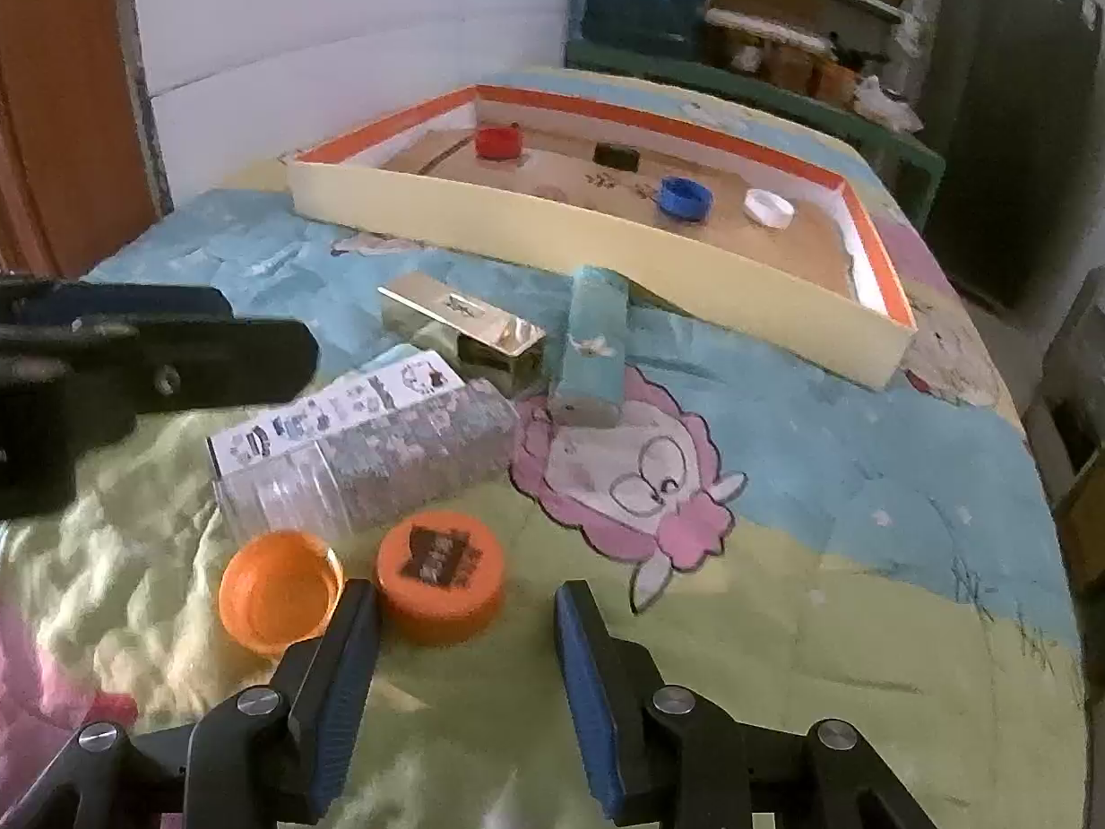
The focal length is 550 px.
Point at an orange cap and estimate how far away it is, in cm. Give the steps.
Position in the image: (438, 564)
Edge pixels: (440, 511), (440, 644)
Span in the image = 644 - 511 = 133 px
Physical span: about 3.1 cm
Depth = focal length * physical span / span in the image = 550 * 3.1 / 133 = 12.8 cm
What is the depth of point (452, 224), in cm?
22.9
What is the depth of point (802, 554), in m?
0.135
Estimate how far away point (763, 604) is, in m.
0.126
